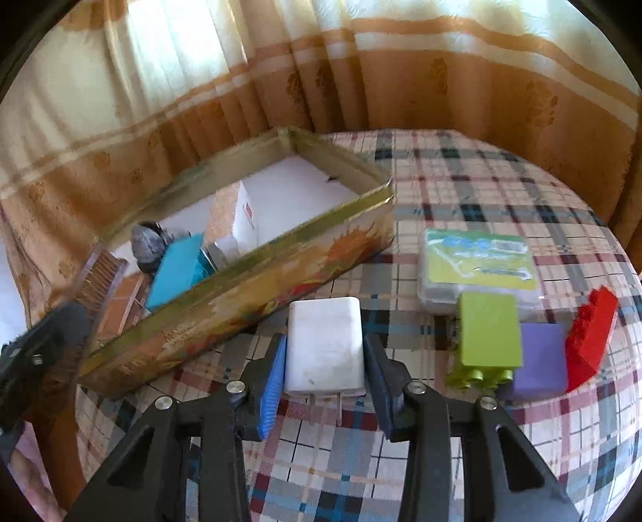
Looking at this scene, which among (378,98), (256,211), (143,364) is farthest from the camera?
(378,98)

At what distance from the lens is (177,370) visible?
0.146 m

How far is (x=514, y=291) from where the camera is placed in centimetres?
10.4

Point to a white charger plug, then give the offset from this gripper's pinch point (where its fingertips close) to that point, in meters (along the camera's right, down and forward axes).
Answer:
(326, 345), offset (0.000, -0.005, -0.020)

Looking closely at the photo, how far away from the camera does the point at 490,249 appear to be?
0.123 m

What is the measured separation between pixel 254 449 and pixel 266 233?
0.162 m

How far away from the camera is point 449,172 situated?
8.55 inches

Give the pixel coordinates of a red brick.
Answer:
(592, 325)

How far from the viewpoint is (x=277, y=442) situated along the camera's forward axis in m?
0.109

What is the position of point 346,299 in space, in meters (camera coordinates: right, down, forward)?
(0.012, 0.011, 0.123)

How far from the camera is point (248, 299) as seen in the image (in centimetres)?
14.0

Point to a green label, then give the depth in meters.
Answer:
(477, 265), 0.119 meters

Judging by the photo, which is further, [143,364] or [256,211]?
[256,211]

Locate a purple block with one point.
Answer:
[541, 357]

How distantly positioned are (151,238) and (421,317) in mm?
214

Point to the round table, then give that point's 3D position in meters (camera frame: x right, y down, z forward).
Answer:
(501, 176), at (0.188, -0.105, 0.194)

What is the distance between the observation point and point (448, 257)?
12.8cm

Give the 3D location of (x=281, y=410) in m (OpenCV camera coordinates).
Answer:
(-0.024, 0.074, 0.120)

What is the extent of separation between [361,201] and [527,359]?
0.125 meters

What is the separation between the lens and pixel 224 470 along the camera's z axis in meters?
0.044

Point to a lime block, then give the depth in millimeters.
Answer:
(487, 333), 91 millimeters

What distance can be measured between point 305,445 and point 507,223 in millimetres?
218

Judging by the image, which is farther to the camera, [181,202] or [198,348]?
[181,202]
